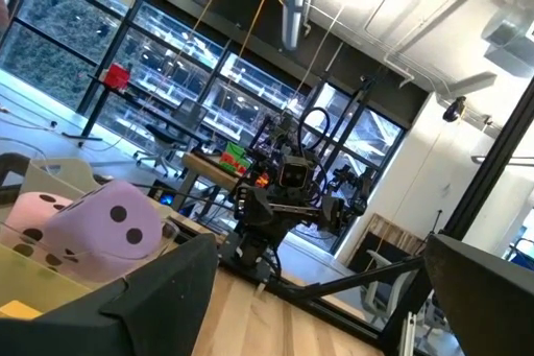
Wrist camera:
<question>What forward advance puts the fingertips level with the purple die?
a: 19 centimetres b: 33 centimetres</question>
<answer>a</answer>
<question>Side offset from my fingertips to the purple die?
a: 19 centimetres to the left b: 19 centimetres to the right</question>
<answer>a</answer>
